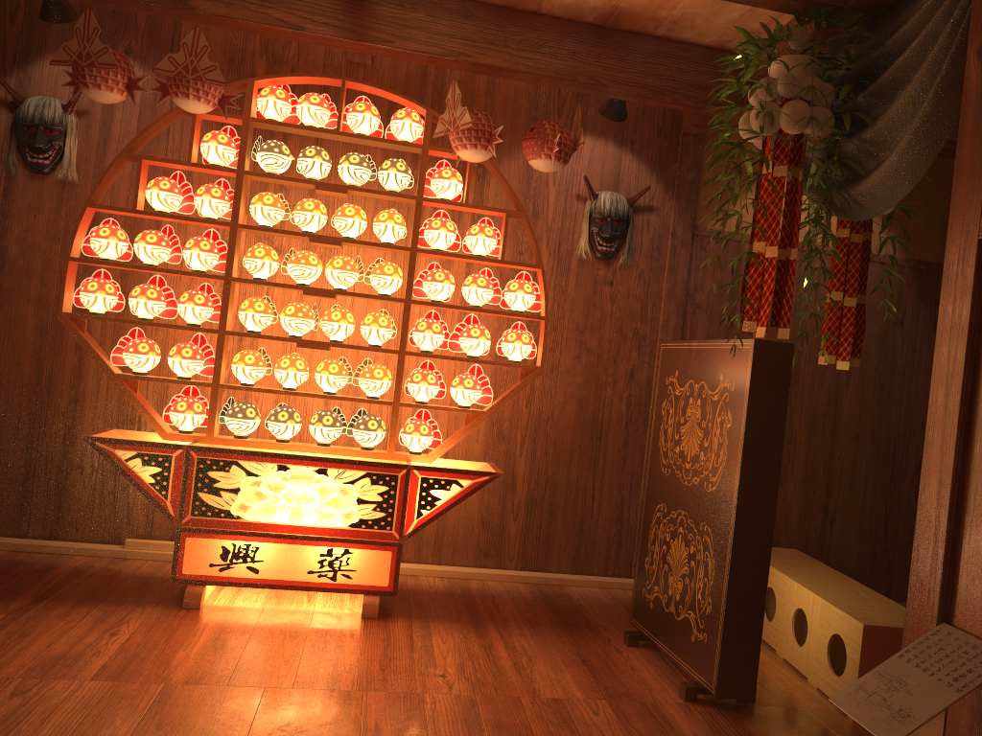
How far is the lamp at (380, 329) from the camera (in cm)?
362.5
